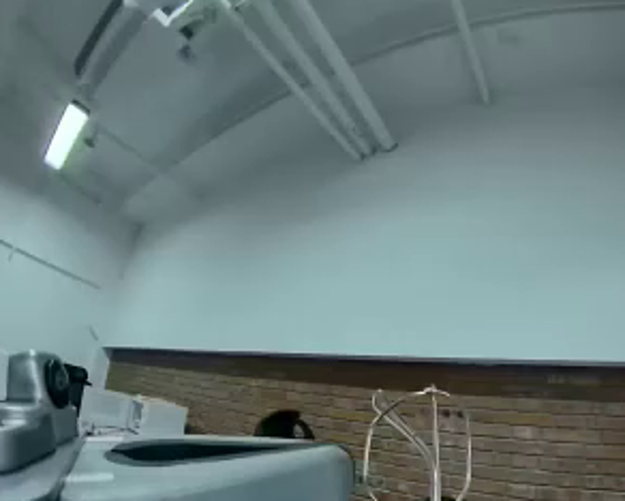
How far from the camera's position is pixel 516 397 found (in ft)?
3.285

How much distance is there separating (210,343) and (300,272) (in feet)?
2.778

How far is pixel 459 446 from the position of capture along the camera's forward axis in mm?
1050

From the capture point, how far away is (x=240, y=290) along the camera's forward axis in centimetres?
233.1

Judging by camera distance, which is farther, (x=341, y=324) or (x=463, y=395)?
(x=341, y=324)

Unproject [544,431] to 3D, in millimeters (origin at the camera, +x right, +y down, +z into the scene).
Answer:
(840, 660, 858)

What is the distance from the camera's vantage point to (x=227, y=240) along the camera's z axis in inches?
109.62

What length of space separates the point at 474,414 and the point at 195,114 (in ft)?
10.242

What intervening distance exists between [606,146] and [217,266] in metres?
2.679

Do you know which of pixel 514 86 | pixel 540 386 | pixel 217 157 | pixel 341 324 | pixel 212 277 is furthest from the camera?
pixel 217 157

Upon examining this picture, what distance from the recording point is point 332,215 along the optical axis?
2097mm

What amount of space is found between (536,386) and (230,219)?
2628 mm

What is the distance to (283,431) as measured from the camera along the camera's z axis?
46.00 inches

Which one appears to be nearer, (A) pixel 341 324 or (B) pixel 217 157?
(A) pixel 341 324

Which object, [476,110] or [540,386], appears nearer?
[540,386]

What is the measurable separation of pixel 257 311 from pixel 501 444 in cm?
159.8

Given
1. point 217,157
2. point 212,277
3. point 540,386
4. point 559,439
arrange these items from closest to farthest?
point 559,439 < point 540,386 < point 212,277 < point 217,157

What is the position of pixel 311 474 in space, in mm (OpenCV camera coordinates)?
(-6, 76, 99)

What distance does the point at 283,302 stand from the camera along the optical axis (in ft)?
6.472

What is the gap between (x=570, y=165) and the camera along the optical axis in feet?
4.155

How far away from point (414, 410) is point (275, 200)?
1.865m

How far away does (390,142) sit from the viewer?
6.931ft

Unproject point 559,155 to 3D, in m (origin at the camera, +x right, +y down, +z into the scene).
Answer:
(1.152, -0.566, 1.336)
